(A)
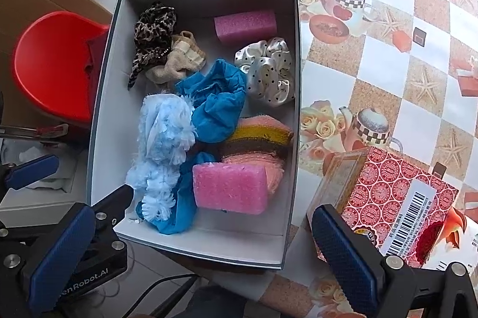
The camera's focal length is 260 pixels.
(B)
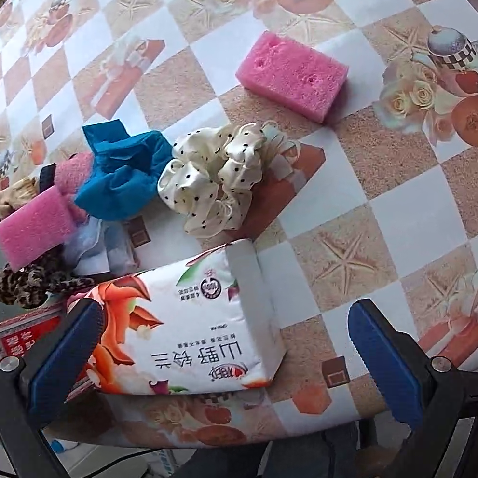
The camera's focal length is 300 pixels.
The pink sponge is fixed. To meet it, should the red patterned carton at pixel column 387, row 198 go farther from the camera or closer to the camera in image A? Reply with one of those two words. Farther
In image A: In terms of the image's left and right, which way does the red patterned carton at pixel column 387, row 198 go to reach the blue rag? Left
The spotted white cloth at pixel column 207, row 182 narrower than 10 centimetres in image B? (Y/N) Y
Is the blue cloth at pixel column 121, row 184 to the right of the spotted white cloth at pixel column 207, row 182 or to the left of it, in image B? Left
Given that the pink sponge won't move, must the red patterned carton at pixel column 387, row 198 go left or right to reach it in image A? Left
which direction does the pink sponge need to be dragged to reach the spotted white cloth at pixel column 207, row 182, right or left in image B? Left
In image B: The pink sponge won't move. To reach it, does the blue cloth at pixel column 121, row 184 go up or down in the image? Up
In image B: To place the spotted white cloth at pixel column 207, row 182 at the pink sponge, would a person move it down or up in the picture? Up
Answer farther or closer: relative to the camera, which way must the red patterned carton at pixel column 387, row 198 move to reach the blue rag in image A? Farther
